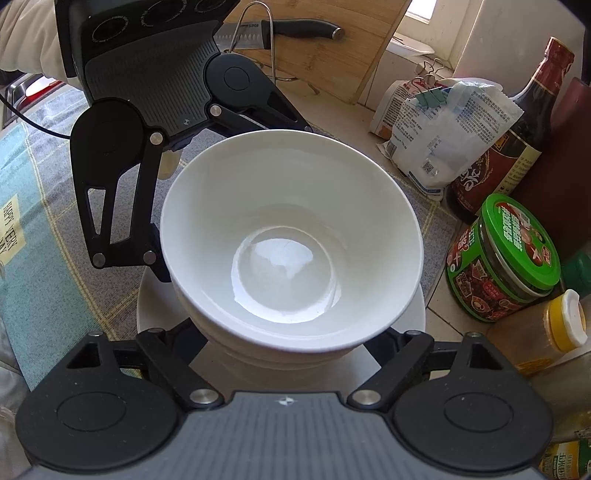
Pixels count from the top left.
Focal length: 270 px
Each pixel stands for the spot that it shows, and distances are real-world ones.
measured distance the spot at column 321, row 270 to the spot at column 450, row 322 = 15.7 cm
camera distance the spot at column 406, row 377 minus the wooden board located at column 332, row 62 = -20.1 cm
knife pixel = column 284, row 33
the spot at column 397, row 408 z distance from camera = 4.9 cm
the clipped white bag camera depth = 23.0 cm
